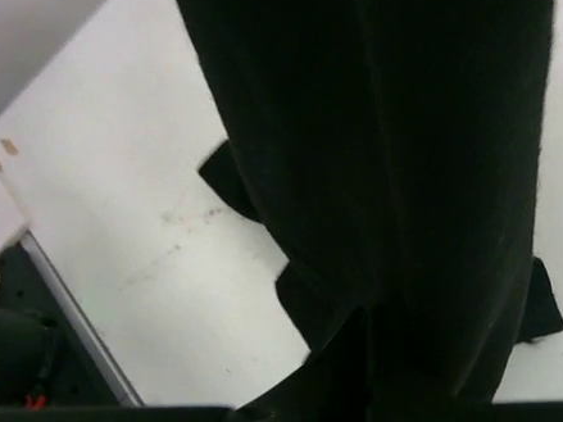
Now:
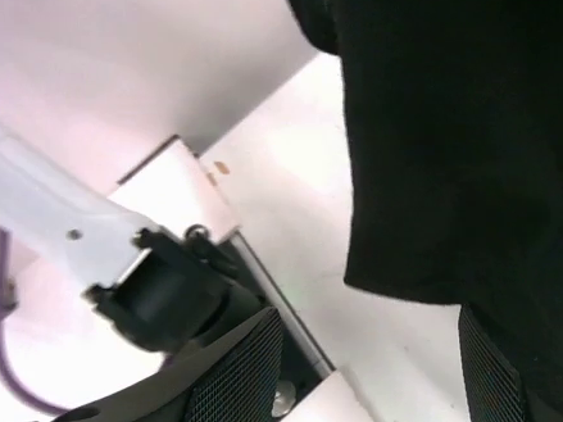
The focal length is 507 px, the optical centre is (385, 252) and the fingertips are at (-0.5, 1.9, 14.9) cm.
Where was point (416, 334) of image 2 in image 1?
[240, 349]
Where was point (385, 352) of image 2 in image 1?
[203, 377]
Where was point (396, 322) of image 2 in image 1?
[216, 335]
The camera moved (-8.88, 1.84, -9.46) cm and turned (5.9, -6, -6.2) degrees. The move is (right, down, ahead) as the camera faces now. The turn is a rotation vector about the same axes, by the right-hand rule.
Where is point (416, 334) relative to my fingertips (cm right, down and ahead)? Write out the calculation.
Same point in image 1: (240, 349)
Lens distortion: small
Corrected for the turn = (240, 349) rotated by (-5.9, 6, 6.2) degrees = (281, 388)
Disparity in x = 281 - 416 = -135 px
Pixels from centre = 281 - 385 = -104 px
Depth = (focal length * move right - pixels from centre * move ahead) / disparity = (507 * (-8.88) - (-104) * (-9.46)) / (-135) = (-4502.16 - 983.84) / (-135) = -5486 / (-135) = 40.6 cm
Right of the camera = (x - centre x) * depth / focal length = (416 - 385) * 40.6 / 507 = 2.5 cm
Down from the camera = (y - centre y) * depth / focal length = (334 - 252) * 40.6 / 507 = 6.6 cm
Offset = (right, down, depth) - fingertips = (2.5, 6.6, 40.6) - (-0.5, 1.9, 14.9) = (3.0, 4.7, 25.7) cm
Between the fingers? no
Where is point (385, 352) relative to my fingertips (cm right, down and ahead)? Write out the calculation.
Same point in image 1: (203, 377)
Lens distortion: small
Corrected for the turn = (203, 377) rotated by (-5.9, 6, 6.2) degrees = (242, 411)
Disparity in x = 242 - 385 = -143 px
Pixels from centre = 242 - 385 = -143 px
Depth = (focal length * move right - pixels from centre * move ahead) / disparity = (507 * (-8.88) - (-143) * (-9.46)) / (-143) = (-4502.16 - 1352.78) / (-143) = -5854.94 / (-143) = 40.9 cm
Right of the camera = (x - centre x) * depth / focal length = (385 - 385) * 40.9 / 507 = 0.0 cm
Down from the camera = (y - centre y) * depth / focal length = (352 - 252) * 40.9 / 507 = 8.1 cm
Offset = (right, down, depth) - fingertips = (0.0, 8.1, 40.9) - (-0.5, 1.9, 14.9) = (0.5, 6.2, 26.0) cm
Between the fingers? no
